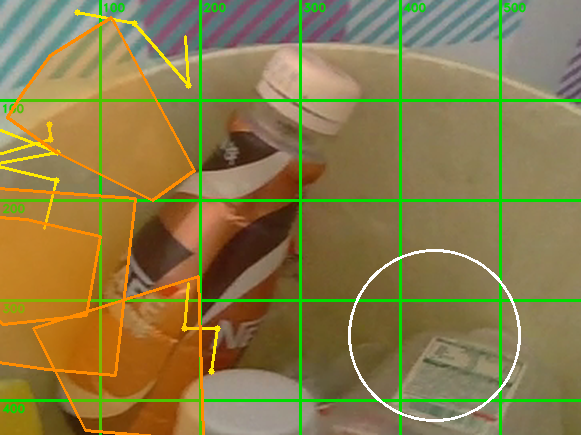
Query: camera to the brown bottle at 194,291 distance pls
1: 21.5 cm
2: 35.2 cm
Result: 1
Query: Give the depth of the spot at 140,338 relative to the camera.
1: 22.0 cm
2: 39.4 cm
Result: 1
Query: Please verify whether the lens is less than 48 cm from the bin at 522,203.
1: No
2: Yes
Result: 2
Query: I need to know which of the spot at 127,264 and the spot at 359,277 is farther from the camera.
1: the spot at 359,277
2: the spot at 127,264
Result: 1
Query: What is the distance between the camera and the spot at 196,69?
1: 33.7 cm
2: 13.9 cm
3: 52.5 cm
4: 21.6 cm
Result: 4
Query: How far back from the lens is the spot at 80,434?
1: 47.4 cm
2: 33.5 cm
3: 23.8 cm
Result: 3
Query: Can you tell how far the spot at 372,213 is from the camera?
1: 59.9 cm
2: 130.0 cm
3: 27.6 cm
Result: 3
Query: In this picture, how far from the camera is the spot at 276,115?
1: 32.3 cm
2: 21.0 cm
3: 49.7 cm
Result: 2
